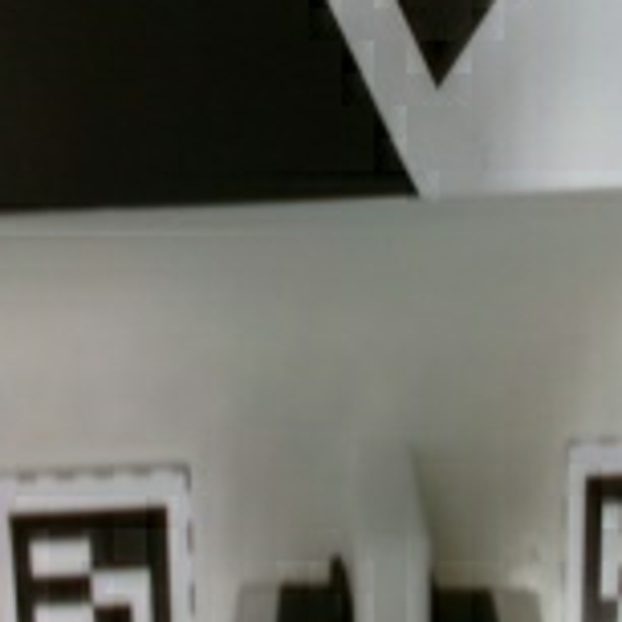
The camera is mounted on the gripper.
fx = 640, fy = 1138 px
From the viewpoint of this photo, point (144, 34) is 13.4 cm away.
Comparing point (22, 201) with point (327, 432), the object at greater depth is point (22, 201).
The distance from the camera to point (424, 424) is 8.0 cm.
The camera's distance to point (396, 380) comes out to 7.9 cm.
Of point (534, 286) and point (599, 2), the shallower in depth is point (534, 286).
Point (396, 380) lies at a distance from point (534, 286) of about 1.8 cm.
